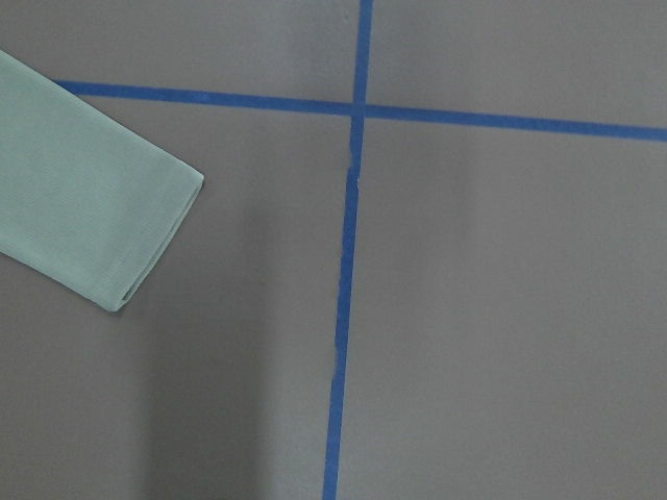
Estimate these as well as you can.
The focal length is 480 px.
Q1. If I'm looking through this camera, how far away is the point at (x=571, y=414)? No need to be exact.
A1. The point at (x=571, y=414) sits about 368 millimetres away.

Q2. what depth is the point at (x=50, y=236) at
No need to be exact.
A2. It's about 369 millimetres away.

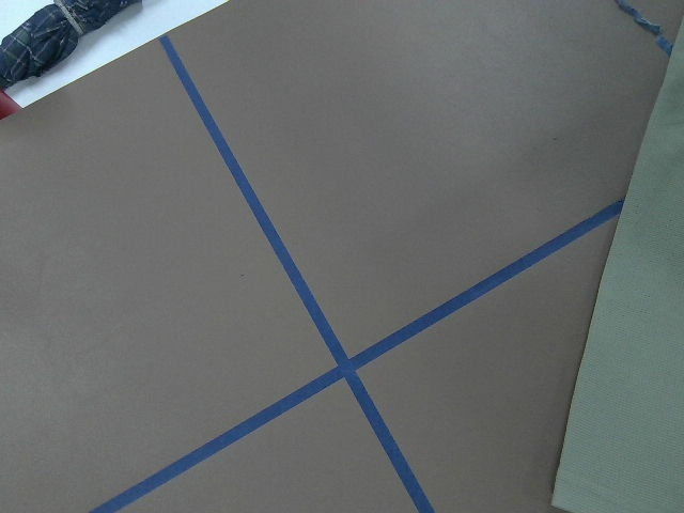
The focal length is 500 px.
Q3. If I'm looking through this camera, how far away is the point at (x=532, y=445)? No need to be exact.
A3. The point at (x=532, y=445) sits about 356 millimetres away.

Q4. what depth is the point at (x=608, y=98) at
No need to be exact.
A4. It's about 442 millimetres away.

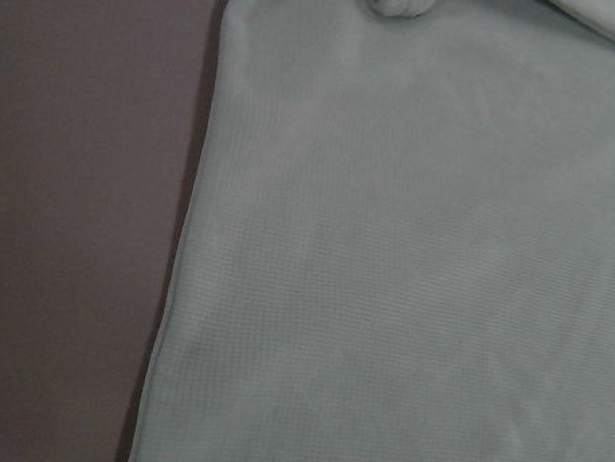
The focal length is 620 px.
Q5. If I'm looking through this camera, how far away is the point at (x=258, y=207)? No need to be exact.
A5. The point at (x=258, y=207) sits about 226 millimetres away.

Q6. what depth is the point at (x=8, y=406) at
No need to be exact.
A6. It's about 187 millimetres away.

